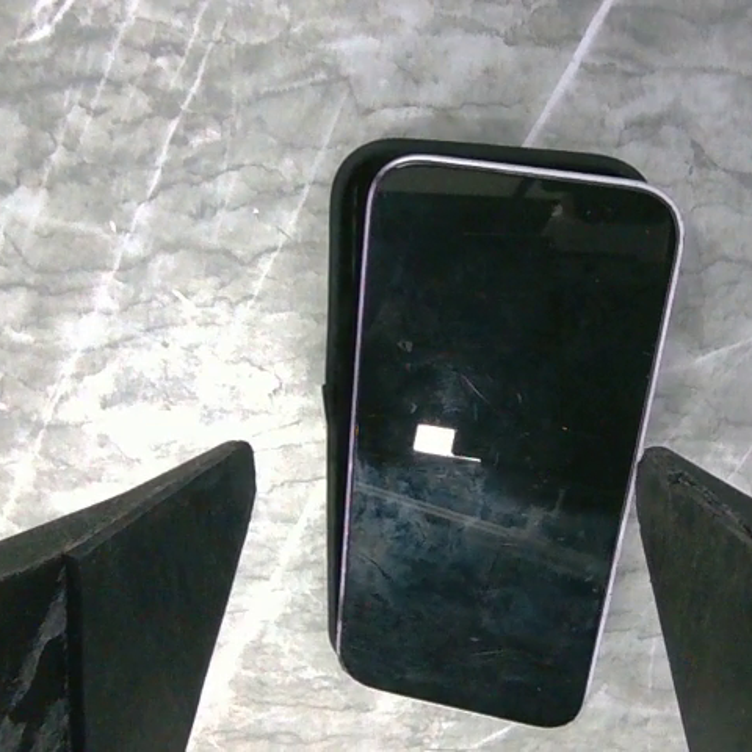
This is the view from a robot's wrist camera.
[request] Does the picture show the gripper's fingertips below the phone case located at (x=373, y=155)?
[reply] Yes.
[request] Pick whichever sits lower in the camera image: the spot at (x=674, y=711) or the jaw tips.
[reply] In the camera image, the spot at (x=674, y=711) appears lower than the jaw tips.
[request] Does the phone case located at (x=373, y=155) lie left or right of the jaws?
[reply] Left!
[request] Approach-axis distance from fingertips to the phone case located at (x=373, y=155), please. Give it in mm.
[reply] The phone case located at (x=373, y=155): 61 mm.
